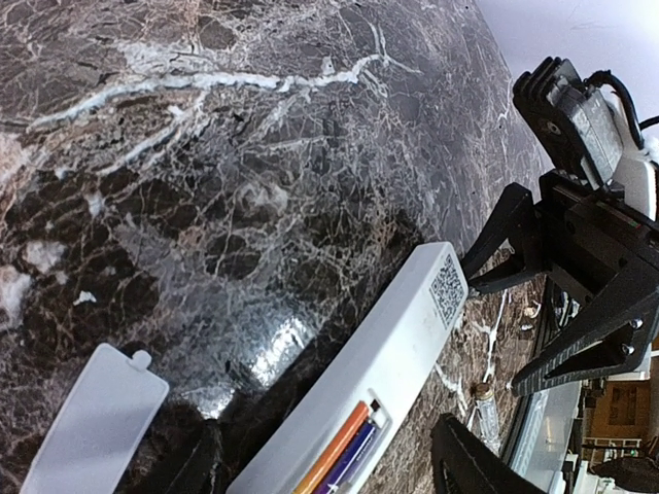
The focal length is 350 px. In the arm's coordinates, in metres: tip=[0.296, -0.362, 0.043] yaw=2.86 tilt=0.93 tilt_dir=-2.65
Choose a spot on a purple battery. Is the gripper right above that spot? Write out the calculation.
Purple battery: at (353, 453)
Spot straight below the gripper: (298, 425)
Error right in the image: about 0.020 m
Error up in the image: about -0.015 m
Image right, in the arm's axes = (cos(yaw), sin(yaw)) = (cos(2.86), sin(2.86)) = (-0.961, 0.278)
Image up, in the arm's axes = (-sin(yaw), cos(yaw)) = (-0.278, -0.961)
Move = error right * image right + error up * image up = 0.020 * (-0.961, 0.278) + (-0.015) * (-0.278, -0.961) = (-0.015, 0.020) m
Target = tip + move = (0.296, -0.362) + (-0.015, 0.020) = (0.281, -0.342) m
Length of the move = sqrt((-0.015)^2 + 0.020^2) = 0.025 m
Lined up (within 0.02 m)? 0.025 >= 0.02, so no
